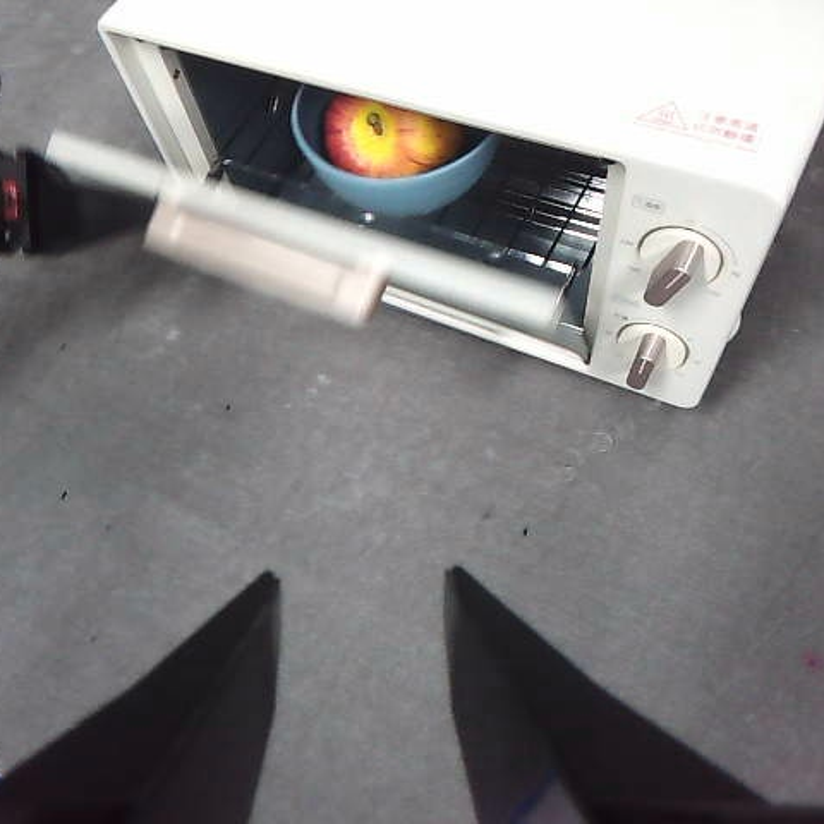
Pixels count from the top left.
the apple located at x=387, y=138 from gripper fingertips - 347 millimeters
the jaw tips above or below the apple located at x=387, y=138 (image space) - below
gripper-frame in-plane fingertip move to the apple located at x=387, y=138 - right: 15 millimeters, then up: 57 millimeters
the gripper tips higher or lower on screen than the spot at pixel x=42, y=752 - higher
